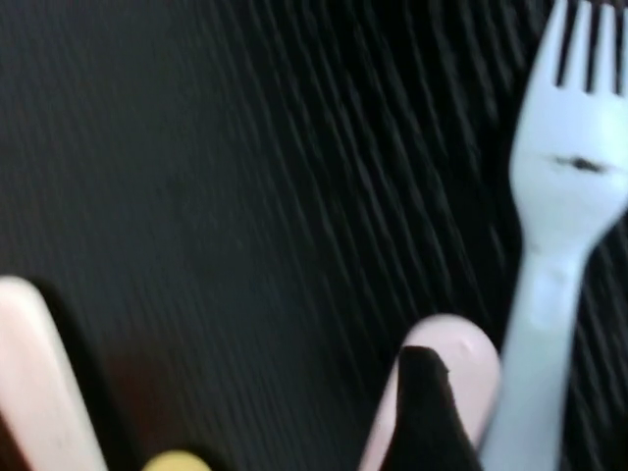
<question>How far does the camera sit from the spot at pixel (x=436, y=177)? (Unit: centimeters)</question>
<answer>Around 14.9 centimetres.</answer>
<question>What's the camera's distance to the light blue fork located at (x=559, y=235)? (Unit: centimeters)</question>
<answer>Around 14.0 centimetres.</answer>
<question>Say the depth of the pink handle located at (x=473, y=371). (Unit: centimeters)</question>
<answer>Around 14.3 centimetres.</answer>
